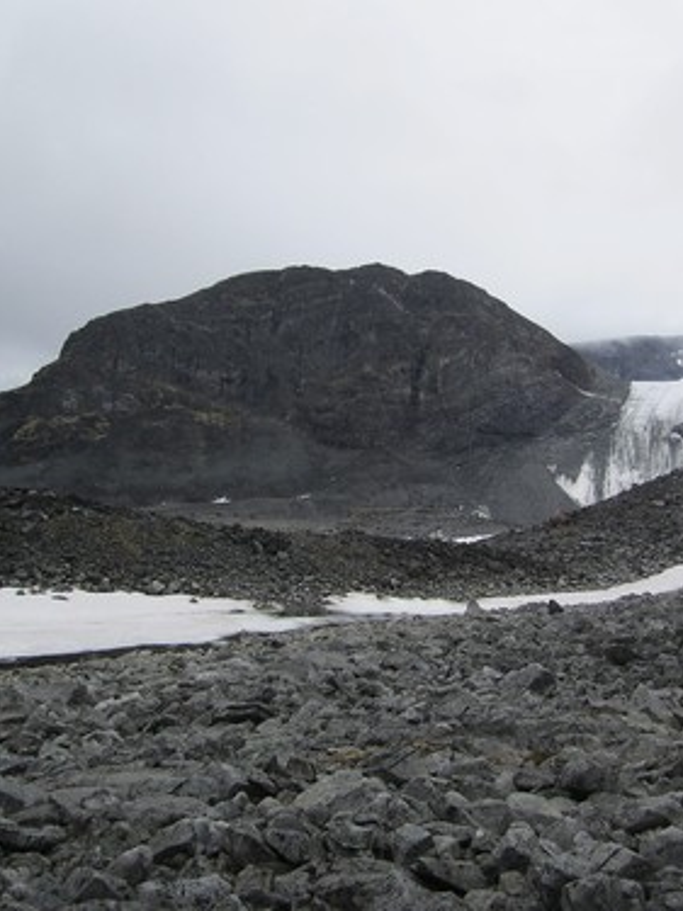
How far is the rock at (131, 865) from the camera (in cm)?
412.1
